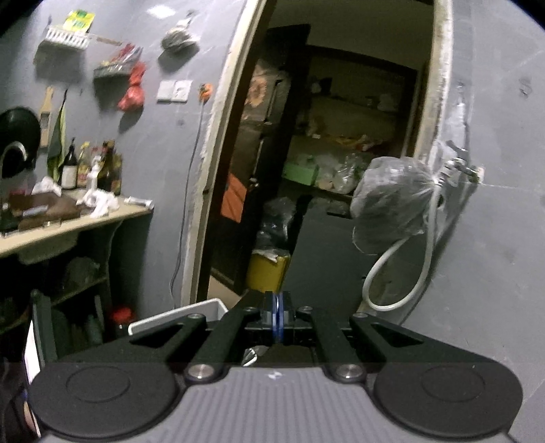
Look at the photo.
Query: What's the camera depth reading for the point at 422,211?
A) 0.305 m B) 0.577 m
Result: B
Query: Please tell me the depth of the point at 135,376 as seen from the camera.
A) 0.047 m B) 0.013 m C) 0.091 m D) 0.024 m
Result: A
Query: What distance separates the point at 205,47 from the camera?
A) 0.787 m B) 0.513 m
Result: A
Query: Which one is more distant from the lens: the point at 405,181 or the point at 281,92?
A) the point at 405,181 B) the point at 281,92
Result: B
Query: Tell me which of the point at 142,96 and the point at 311,101 is more distant from the lens.
A) the point at 311,101 B) the point at 142,96
Result: A
Query: The point at 311,101 is how far from the point at 142,96?
A) 0.686 m B) 2.997 m C) 1.434 m D) 0.328 m
Result: C
